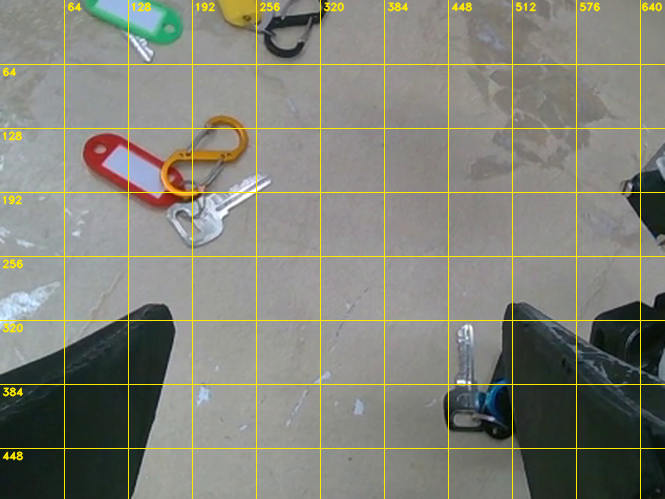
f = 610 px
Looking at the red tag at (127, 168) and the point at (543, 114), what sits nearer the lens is the red tag at (127, 168).
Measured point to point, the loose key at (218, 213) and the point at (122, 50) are 9.7 cm apart.
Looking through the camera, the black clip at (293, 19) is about 32.9 cm away.
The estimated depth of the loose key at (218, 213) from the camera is 29.4 cm.
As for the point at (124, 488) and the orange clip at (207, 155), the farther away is the orange clip at (207, 155).
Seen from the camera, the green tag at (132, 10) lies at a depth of 30.8 cm.
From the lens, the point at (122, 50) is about 30.4 cm away.
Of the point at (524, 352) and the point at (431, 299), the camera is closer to the point at (524, 352).
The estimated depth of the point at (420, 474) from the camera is 28.9 cm.
